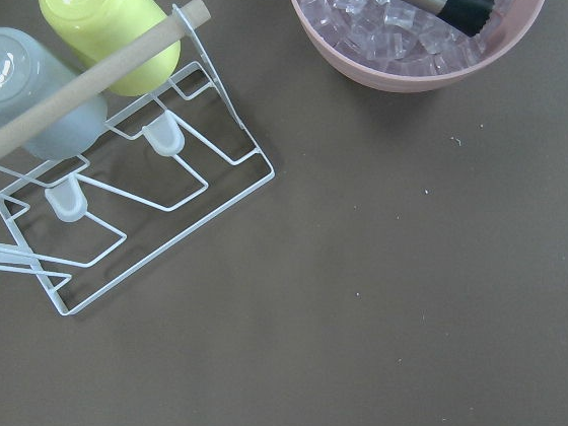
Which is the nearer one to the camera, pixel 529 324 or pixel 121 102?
pixel 529 324

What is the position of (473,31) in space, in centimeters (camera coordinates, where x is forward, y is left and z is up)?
(36.8, -14.7, 14.1)

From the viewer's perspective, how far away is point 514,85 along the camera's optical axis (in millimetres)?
431

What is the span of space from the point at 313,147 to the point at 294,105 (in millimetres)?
44

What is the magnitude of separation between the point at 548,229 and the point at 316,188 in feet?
0.675

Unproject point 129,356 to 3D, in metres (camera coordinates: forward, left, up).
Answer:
(0.415, 0.136, -0.126)

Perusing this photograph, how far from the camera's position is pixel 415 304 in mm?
407

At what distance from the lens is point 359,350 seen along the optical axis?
1.325 ft

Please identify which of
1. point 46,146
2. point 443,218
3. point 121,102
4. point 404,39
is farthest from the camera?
point 121,102

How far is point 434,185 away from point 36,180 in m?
0.352

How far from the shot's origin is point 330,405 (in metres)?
0.398

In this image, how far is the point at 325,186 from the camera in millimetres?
427

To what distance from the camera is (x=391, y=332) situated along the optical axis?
405 mm

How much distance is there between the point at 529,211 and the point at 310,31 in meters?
0.245

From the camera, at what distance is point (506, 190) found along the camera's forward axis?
1.368ft

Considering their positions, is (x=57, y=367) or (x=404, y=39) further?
(x=57, y=367)

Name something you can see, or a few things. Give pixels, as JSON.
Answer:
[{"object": "wire rack", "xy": [117, 179]}]

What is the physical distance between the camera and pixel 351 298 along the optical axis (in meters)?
0.411
